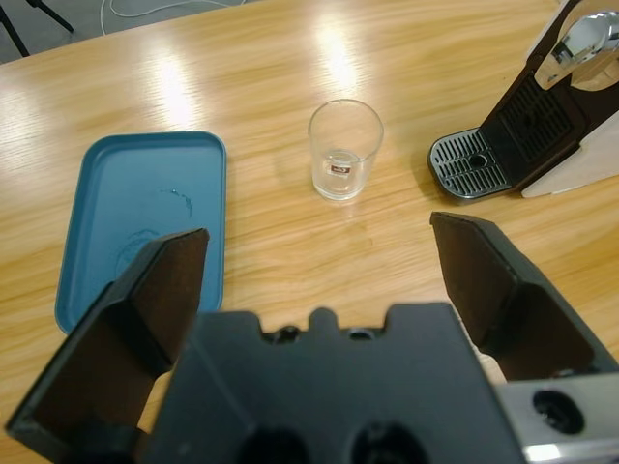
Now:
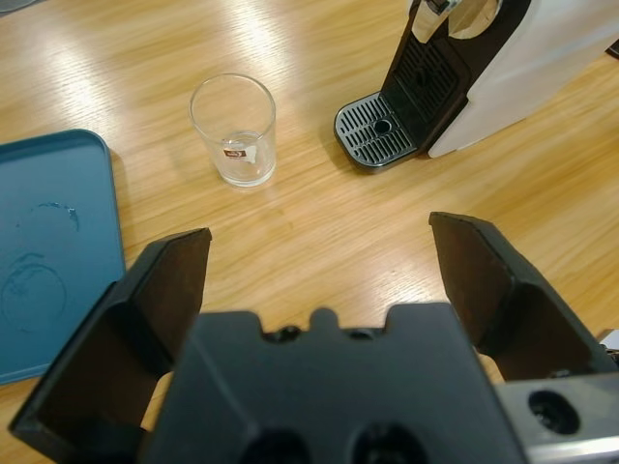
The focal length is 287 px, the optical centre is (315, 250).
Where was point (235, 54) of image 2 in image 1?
[343, 81]
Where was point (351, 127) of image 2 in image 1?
[446, 157]
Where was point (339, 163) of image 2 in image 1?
[426, 190]
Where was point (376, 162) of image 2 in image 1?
[467, 194]
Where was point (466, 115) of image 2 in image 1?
[573, 161]
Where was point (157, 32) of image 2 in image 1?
[278, 55]
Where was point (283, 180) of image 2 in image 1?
[371, 199]
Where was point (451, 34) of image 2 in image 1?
[573, 84]
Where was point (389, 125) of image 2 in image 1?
[484, 160]
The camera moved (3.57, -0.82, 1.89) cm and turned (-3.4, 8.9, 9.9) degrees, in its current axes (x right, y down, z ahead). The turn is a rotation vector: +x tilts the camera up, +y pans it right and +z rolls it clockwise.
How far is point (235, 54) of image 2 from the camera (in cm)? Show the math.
In image 1: (343, 81)
Lens distortion: small
With the camera's turn undone = (343, 81) rotated by (3.4, -8.9, -9.9) degrees = (266, 58)
Shift in x = 266 - 235 = 31 px
Pixels from centre = 266 - 315 = -49 px
Depth = (focal length × move right - pixels from centre × move ahead) / shift = (287 × 3.57 - (-49) × 1.89) / 31 = (1024.59 - (-92.61)) / 31 = 1117.2 / 31 = 36.0 cm
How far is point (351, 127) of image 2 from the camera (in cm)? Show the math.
In image 1: (446, 157)
Lens distortion: small
With the camera's turn undone = (446, 157) rotated by (3.4, -8.9, -9.9) degrees = (379, 126)
Shift in x = 379 - 351 = 28 px
Pixels from centre = 379 - 315 = 64 px
Depth = (focal length × move right - pixels from centre × move ahead) / shift = (287 × 3.57 - 64 × 1.89) / 28 = (1024.59 - 120.96) / 28 = 903.63 / 28 = 32.3 cm
